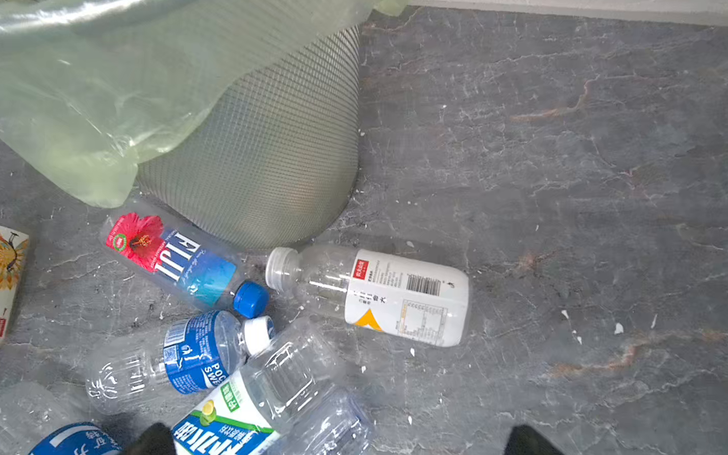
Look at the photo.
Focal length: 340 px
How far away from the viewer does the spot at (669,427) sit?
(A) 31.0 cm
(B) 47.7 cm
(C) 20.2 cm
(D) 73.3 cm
(A) 31.0 cm
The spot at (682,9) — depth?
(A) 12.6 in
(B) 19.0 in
(B) 19.0 in
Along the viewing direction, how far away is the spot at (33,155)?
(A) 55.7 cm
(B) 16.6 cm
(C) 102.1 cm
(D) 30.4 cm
(B) 16.6 cm
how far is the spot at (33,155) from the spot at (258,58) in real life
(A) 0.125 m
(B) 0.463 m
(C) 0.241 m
(A) 0.125 m
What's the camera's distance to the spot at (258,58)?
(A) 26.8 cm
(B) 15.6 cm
(B) 15.6 cm
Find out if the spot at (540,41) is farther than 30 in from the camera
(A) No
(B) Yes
(A) No
